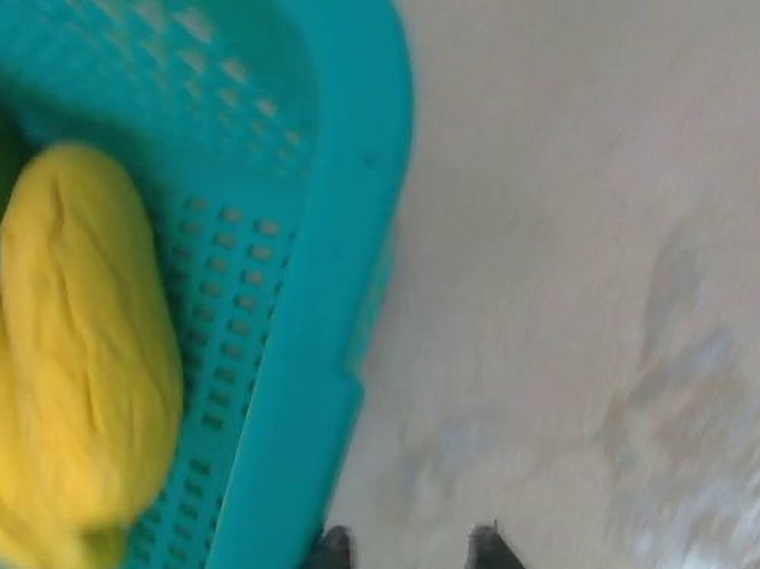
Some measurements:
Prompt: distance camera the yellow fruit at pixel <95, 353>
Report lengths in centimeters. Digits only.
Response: 17.4

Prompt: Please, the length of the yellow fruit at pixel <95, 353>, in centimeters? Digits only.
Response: 12.2

